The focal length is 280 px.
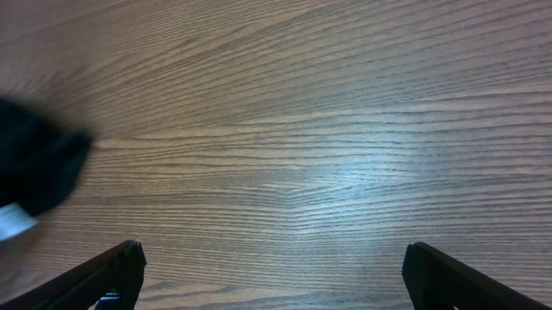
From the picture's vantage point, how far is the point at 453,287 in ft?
0.230

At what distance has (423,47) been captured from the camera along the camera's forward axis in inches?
10.06

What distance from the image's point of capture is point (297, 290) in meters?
0.244

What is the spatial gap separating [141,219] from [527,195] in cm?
35.8

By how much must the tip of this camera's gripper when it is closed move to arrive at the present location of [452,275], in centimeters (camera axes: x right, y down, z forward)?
(4.6, -0.4, -2.5)

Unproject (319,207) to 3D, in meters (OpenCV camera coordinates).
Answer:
(0.042, 0.049, 0.254)

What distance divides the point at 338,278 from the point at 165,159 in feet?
0.727

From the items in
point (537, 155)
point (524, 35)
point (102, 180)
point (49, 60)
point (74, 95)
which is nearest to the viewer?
point (537, 155)

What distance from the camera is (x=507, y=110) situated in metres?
0.223

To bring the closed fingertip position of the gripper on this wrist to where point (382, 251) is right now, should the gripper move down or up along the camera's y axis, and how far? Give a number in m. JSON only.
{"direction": "down", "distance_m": 0.046}

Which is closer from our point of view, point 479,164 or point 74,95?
point 479,164

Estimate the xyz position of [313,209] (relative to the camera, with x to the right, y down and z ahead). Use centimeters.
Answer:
(3.6, 5.1, 25.5)

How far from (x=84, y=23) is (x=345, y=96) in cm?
42.0

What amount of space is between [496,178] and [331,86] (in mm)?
157

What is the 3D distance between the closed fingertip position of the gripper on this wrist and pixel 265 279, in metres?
0.179

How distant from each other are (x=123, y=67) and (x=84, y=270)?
37.4cm

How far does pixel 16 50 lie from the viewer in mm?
468

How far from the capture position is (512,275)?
20.0 centimetres

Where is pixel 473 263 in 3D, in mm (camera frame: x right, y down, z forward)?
(151, 83, 209)

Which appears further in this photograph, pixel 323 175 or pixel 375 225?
pixel 323 175

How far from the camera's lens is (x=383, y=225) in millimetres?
234

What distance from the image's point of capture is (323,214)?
0.824ft

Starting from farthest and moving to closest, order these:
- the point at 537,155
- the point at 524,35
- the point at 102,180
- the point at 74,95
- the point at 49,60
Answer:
the point at 49,60 → the point at 74,95 → the point at 102,180 → the point at 524,35 → the point at 537,155

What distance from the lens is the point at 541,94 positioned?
0.219 metres

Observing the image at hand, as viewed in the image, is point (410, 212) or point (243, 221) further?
point (243, 221)

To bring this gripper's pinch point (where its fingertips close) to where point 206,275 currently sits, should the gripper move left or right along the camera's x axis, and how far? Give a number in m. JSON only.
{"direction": "left", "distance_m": 0.066}

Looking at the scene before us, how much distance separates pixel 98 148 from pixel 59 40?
219 mm
